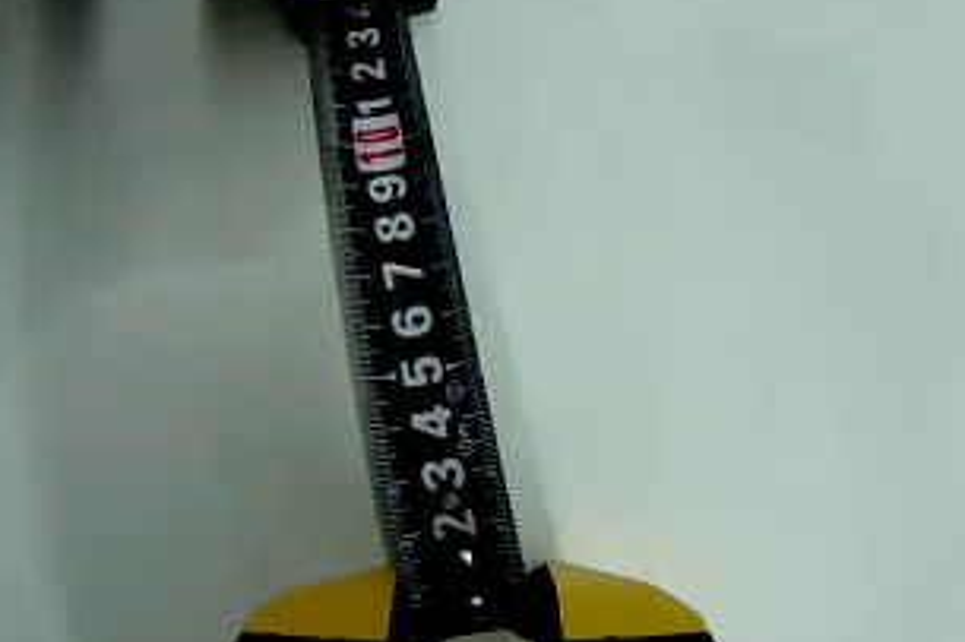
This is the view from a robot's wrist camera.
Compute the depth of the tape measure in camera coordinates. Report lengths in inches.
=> 4.7
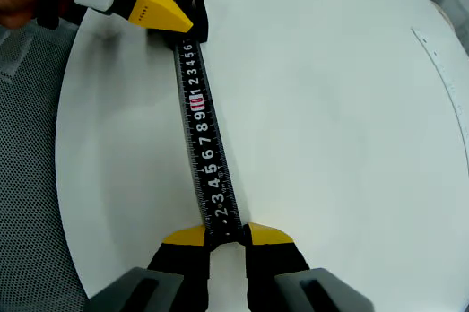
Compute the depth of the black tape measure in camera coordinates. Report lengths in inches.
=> 4.7
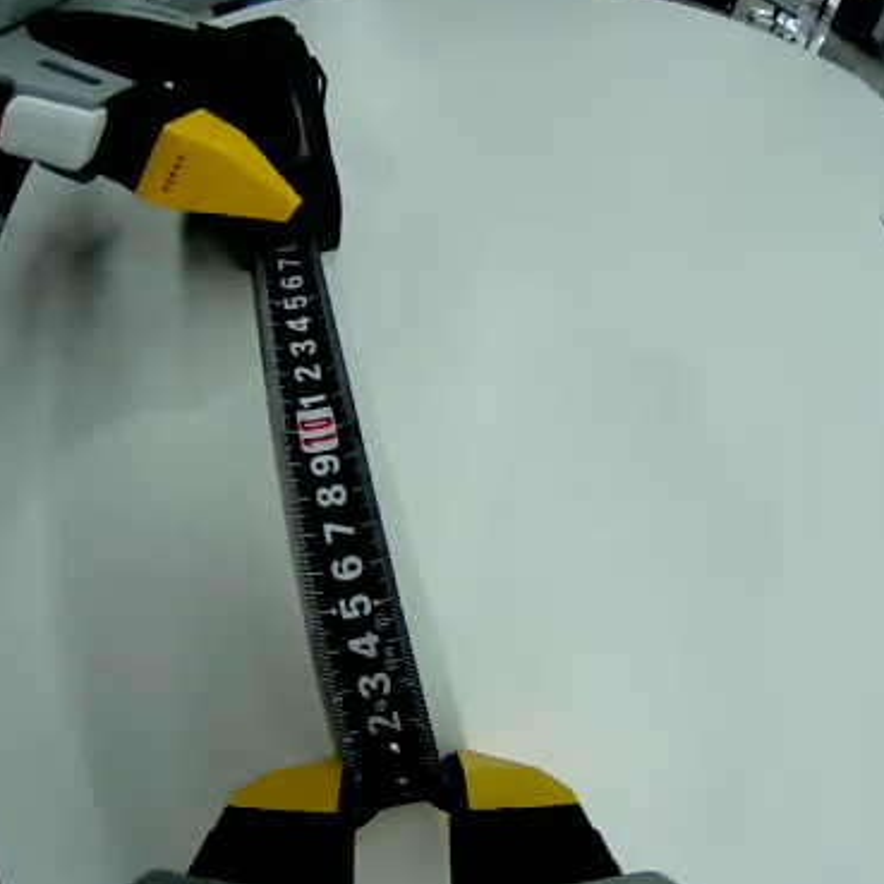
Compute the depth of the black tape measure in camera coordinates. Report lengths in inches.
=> 4.7
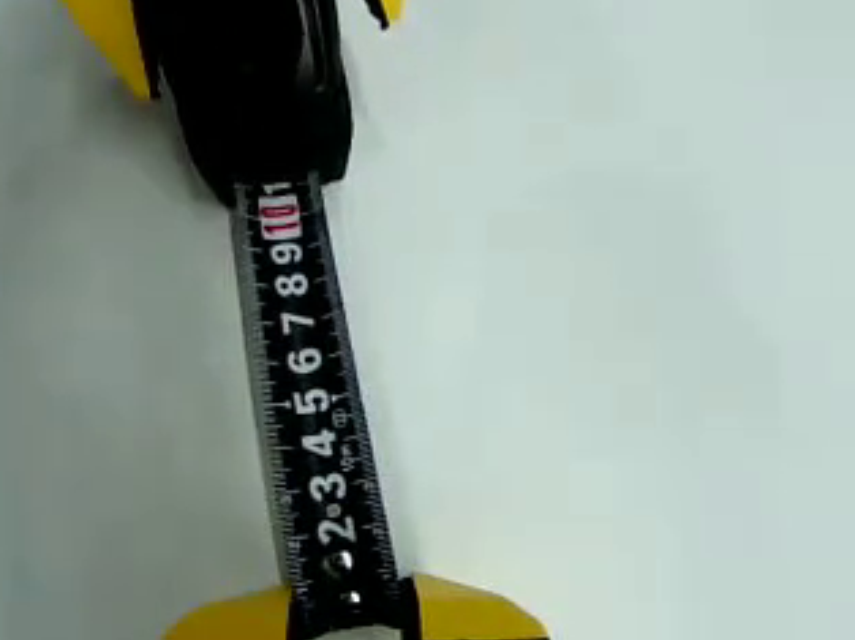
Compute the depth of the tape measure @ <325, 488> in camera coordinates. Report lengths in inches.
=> 4.8
